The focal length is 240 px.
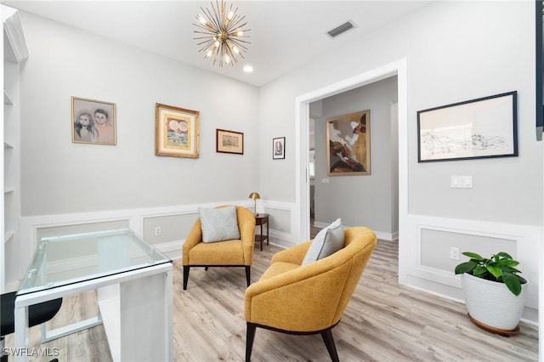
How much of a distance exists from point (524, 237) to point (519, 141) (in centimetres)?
77

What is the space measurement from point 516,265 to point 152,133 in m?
3.99

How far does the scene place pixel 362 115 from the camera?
4.66 meters

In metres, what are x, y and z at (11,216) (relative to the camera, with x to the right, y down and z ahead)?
(-2.58, 0.35, 2.37)

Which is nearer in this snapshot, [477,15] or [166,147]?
[477,15]

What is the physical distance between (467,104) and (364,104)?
263cm

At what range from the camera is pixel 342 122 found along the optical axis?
16.4ft

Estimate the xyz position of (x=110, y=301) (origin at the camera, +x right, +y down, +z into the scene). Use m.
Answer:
(-1.12, 0.83, 1.65)

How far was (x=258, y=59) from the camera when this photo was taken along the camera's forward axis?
3.48 m

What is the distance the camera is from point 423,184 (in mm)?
2451

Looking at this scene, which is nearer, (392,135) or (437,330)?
(437,330)

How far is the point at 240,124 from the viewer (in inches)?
166

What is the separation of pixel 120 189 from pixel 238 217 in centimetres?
155

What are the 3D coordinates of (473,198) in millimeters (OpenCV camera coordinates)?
(1815, 157, 2158)

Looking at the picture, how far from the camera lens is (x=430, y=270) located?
94.6 inches

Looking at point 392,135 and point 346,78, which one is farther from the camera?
point 392,135

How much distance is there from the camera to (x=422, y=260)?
247cm

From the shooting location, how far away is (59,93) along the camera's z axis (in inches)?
104

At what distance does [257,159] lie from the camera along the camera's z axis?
4449mm

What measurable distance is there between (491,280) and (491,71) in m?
1.72

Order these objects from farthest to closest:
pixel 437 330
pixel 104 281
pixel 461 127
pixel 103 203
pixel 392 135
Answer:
1. pixel 392 135
2. pixel 103 203
3. pixel 461 127
4. pixel 437 330
5. pixel 104 281

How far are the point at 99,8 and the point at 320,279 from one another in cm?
328

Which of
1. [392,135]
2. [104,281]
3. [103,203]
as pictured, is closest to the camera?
[104,281]
